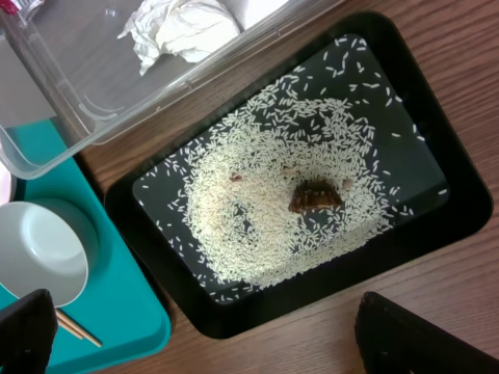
For alignment with the chopstick seen at 67,323, how should the TCP move sideways and vertically in the tool frame? Roughly is fine.
=> Just 17cm left and 26cm down.
fingertips to the chopstick seen at 67,323, forward component along the gripper's axis only? Roughly is fine.
=> Around 23cm forward.
Quick check: fingertips to the bowl seen at 38,233, along the approach axis, how far? Roughly is fine.
=> Still 25cm.
Work out how far left or right the bowl seen at 38,233 is from the claw. Roughly is fine.
=> 19cm left.
